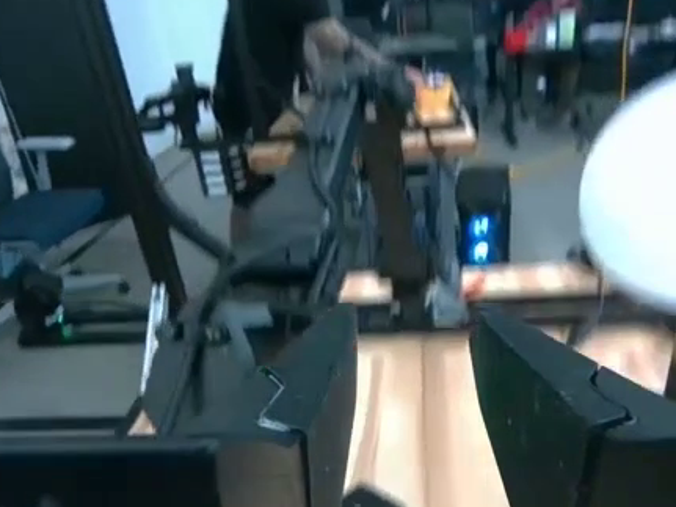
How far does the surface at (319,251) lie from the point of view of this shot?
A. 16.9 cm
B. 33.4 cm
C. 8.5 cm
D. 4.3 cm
B.
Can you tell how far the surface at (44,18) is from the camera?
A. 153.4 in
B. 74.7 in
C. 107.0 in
C.
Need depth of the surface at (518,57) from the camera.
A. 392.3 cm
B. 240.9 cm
A.
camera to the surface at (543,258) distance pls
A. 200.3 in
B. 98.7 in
B.
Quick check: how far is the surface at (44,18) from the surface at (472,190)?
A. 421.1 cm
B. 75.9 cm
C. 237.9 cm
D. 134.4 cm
C.
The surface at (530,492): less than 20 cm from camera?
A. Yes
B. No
A.
